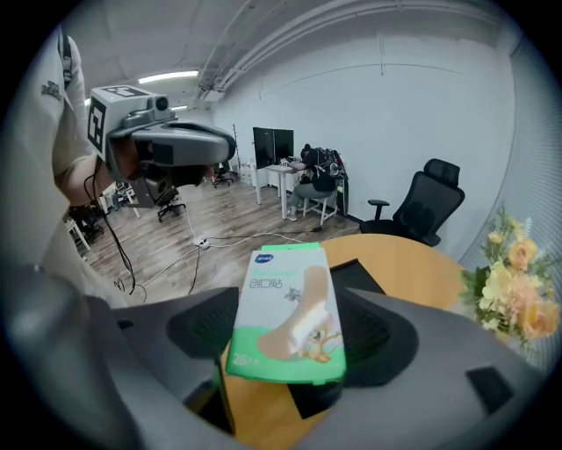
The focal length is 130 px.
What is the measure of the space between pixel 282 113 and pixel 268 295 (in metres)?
2.852

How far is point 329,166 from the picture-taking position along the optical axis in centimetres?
139.0

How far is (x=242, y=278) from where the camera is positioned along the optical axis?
1.184m

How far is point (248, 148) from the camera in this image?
3247mm

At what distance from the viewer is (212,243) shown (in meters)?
1.576

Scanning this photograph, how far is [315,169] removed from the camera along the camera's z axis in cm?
149.5

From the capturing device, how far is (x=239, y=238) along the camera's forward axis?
1.661m

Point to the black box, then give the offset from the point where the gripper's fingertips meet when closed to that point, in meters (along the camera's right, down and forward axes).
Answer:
[355, 276], offset (0.179, 0.076, 0.185)

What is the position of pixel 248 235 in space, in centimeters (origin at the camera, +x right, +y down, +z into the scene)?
(-48.1, 15.0, 172.3)

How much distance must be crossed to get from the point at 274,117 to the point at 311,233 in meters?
2.338

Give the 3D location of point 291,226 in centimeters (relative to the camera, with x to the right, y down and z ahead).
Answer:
(9.7, 3.6, 188.1)

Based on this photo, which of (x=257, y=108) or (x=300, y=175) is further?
(x=257, y=108)

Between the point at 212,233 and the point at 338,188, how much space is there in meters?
1.752

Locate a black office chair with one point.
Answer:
(430, 203)

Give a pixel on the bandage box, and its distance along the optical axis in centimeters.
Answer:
[285,303], 8.3 centimeters

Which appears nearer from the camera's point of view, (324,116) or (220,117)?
(324,116)

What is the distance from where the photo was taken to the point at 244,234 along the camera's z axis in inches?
68.24

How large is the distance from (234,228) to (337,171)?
60.44 inches

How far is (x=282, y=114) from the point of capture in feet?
6.712

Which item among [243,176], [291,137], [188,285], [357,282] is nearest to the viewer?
[357,282]
